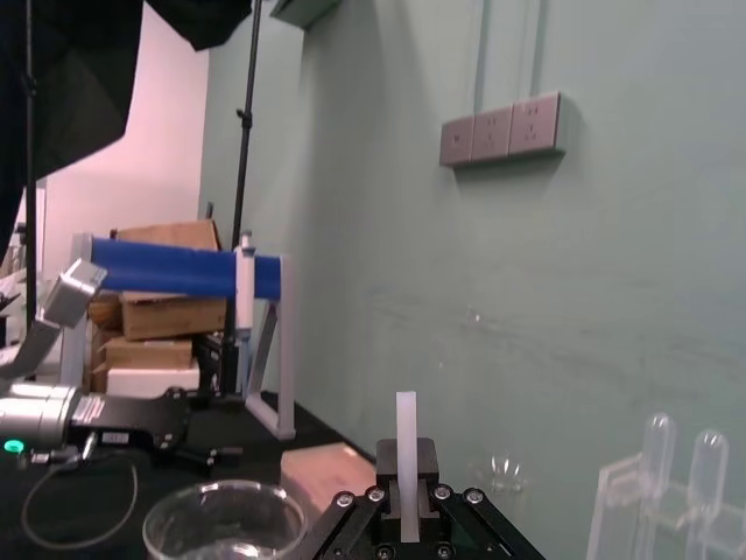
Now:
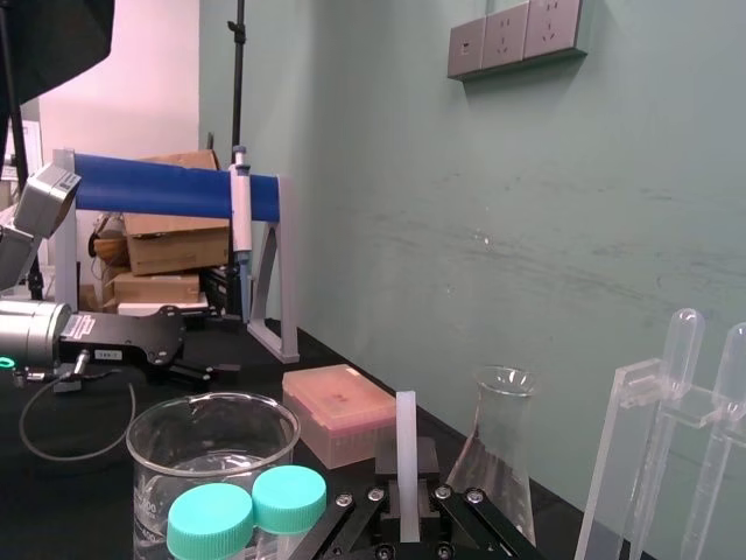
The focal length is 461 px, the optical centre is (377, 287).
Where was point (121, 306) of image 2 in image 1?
[112, 372]
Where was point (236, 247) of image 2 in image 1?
[237, 325]
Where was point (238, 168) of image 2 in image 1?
[244, 250]
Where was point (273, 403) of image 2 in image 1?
[282, 493]
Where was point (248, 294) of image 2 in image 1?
[246, 369]
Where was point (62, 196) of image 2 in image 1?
[91, 291]
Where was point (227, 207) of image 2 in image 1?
[232, 286]
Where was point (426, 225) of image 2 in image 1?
[419, 300]
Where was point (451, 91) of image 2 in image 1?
[443, 179]
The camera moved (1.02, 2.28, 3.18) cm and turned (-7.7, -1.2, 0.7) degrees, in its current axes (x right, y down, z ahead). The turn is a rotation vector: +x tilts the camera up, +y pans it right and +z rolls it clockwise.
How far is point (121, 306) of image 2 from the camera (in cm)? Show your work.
In image 1: (112, 372)
Lens distortion: small
Without the rotation = (112, 372) rotated by (7.7, 1.2, -0.7) degrees = (129, 312)
Disparity in x = 129 - 121 = 8 px, too small to triangulate
Depth ~ 170.7 cm
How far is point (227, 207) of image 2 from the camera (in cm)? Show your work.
In image 1: (232, 286)
Lens distortion: small
Without the rotation = (232, 286) rotated by (7.7, 1.2, -0.7) degrees = (241, 226)
Disparity in y = 226 - 207 = 19 px
Pixels from centre = 226 - 287 = -61 px
Depth = (focal length * move down - pixels from centre * move ahead) / disparity = (461 * 2.28 - (-61) * 3.18) / 19 = (1051.08 - (-193.98)) / 19 = 1245.06 / 19 = 65.5 cm
